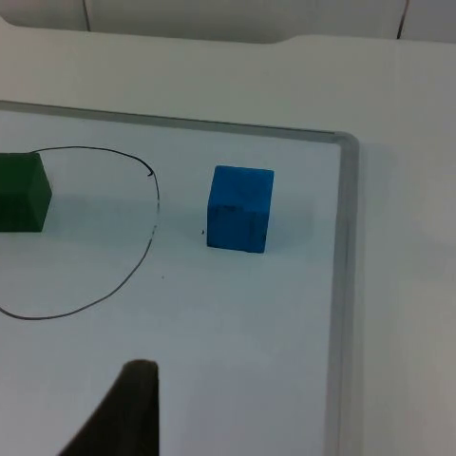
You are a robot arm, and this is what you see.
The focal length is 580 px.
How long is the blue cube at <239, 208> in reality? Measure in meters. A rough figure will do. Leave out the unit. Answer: 0.07
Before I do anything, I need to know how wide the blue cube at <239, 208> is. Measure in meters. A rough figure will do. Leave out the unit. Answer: 0.05
